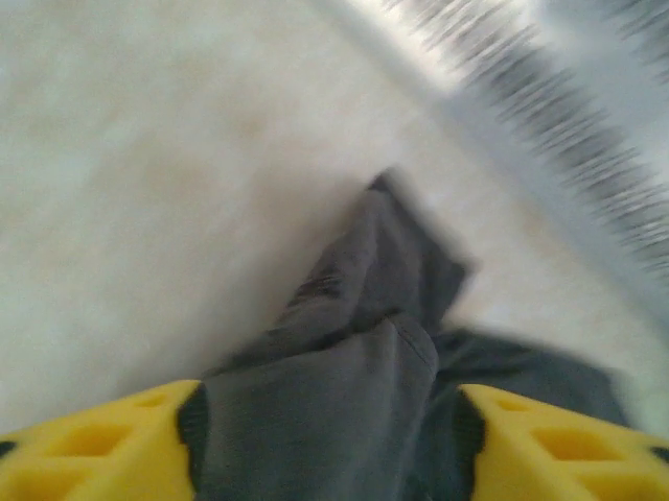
distance from camera to the charcoal t-shirt at pixel 366,303?
11.3 inches

Estimate the distance from the camera to the spot at 283,464.
7.8 inches

Tell me the distance from the viewpoint to the spot at 112,141.
10.5 inches

Please tell me the depth of the spot at 371,147 as seen from the camera.
15.5 inches

From where the camera stands, is the spot at 629,367 or the spot at 362,286 closer?
the spot at 362,286

